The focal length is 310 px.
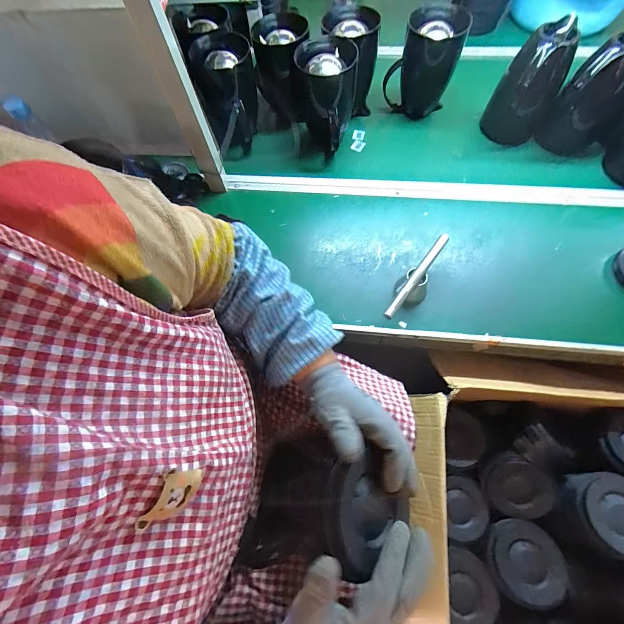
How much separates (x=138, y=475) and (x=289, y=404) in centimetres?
23.5

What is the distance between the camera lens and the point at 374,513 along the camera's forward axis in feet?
1.021

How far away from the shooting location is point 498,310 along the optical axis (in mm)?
607

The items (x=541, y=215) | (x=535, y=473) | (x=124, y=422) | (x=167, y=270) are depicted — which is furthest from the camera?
(x=541, y=215)

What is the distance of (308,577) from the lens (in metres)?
0.251

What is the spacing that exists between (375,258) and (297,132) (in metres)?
0.456

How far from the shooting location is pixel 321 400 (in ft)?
1.087

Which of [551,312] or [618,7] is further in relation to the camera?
[618,7]

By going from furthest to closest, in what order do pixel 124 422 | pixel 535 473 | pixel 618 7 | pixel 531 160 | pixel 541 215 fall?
pixel 618 7, pixel 531 160, pixel 541 215, pixel 535 473, pixel 124 422

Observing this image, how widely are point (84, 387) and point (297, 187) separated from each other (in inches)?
25.06

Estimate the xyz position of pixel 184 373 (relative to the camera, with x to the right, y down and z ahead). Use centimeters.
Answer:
(-10.9, 5.2, 26.1)

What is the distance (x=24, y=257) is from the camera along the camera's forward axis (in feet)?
0.527

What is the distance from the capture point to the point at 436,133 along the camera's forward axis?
2.553ft

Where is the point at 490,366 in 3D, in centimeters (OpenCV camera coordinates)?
(41.8, 12.7, 71.4)

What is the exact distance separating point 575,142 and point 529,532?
34.05 inches

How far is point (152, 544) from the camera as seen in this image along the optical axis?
0.711 ft

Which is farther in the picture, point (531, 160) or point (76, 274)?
point (531, 160)

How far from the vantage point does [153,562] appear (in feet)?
0.699

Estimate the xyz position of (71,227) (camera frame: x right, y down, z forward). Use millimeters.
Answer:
(-150, -53, 191)

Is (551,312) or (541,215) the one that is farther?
(541,215)

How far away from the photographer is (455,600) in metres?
0.528

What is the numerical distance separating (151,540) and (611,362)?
0.889m

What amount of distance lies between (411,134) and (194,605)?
0.951 meters
